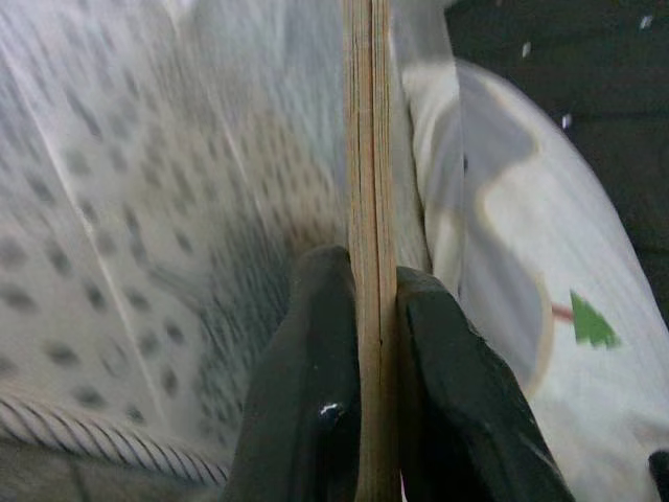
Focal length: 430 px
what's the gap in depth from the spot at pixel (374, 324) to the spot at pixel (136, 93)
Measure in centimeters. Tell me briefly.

Approximately 9.9 centimetres.

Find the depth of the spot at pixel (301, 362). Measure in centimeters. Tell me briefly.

Around 6.0 centimetres.

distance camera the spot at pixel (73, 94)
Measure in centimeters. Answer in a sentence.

I'd say 15.2 centimetres.

